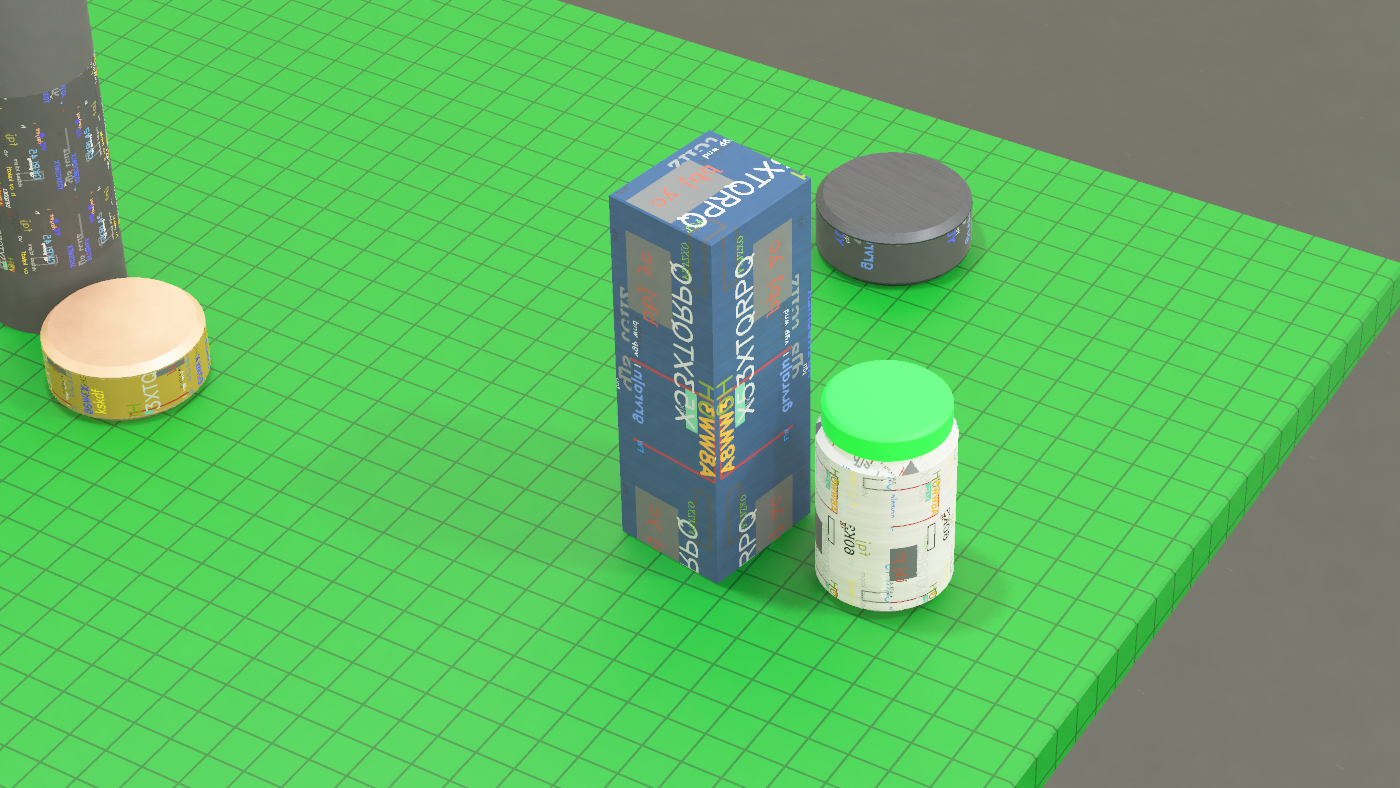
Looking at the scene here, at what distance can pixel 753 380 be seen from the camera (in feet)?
5.340

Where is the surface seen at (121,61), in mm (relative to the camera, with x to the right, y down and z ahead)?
(-343, -197, 2058)

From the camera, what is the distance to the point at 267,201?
1941 mm

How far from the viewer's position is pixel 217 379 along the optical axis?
5.951 feet

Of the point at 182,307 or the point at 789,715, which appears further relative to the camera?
the point at 182,307

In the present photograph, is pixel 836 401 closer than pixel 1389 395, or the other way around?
pixel 836 401

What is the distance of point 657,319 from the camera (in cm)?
160.7

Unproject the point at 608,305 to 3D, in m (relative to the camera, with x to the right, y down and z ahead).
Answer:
(-0.049, -0.047, 1.859)

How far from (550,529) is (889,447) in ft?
0.672

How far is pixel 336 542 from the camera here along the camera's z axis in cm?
170.9

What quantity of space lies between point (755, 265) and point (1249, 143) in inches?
81.00

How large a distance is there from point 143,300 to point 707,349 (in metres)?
0.367

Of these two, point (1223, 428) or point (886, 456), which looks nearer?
point (886, 456)

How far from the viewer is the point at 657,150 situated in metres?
1.974

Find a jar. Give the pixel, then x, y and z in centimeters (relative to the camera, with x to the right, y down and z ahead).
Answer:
(885, 486), at (8.6, 4.3, 160.5)

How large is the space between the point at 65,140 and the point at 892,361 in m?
0.455

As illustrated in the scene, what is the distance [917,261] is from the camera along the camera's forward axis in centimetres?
185.4

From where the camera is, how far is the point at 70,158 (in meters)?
1.788

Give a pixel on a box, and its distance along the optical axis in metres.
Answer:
(713, 352), 1.591 metres
